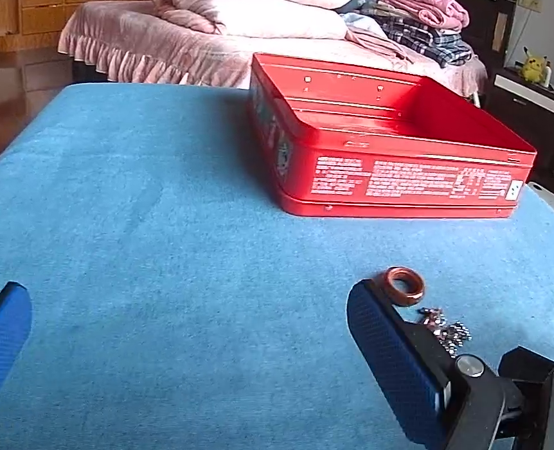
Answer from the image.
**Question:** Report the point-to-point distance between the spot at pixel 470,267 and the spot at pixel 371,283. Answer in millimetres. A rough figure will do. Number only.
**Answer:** 198

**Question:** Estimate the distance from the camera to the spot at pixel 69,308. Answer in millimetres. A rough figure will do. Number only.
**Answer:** 178

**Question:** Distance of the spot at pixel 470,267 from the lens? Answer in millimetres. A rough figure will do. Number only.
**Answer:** 269

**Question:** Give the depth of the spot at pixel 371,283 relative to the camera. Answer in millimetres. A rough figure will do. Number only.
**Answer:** 112

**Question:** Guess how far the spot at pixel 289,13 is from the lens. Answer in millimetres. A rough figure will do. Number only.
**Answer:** 1221

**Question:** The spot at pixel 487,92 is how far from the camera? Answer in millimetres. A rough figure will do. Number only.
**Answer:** 2002

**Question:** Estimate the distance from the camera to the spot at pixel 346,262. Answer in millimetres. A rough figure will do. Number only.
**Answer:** 252

